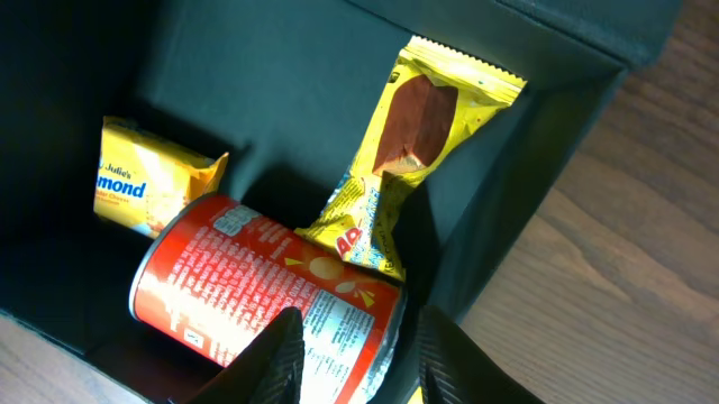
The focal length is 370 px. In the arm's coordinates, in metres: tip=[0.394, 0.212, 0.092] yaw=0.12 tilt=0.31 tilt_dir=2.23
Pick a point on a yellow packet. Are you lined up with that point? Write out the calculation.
Yellow packet: at (447, 90)
Spot straight below the gripper: (379, 260)
Offset right in the image ≈ 0.026 m
Offset up in the image ≈ 0.070 m
Image right, in the arm's axes = (cos(yaw), sin(yaw)) = (cos(0.12), sin(0.12)) = (0.993, 0.120)
Image up, in the arm's axes = (-sin(yaw), cos(yaw)) = (-0.120, 0.993)
Move = offset right × image right + offset up × image up = 0.026 × (0.993, 0.120) + 0.070 × (-0.120, 0.993) = (0.017, 0.073) m
Goal = tip + move = (0.394, 0.212) + (0.017, 0.073) = (0.411, 0.285) m
Distance to move = √(0.017² + 0.073²) = 0.075 m
Lined up (within 0.02 m)? 0.075 ≥ 0.02, so no
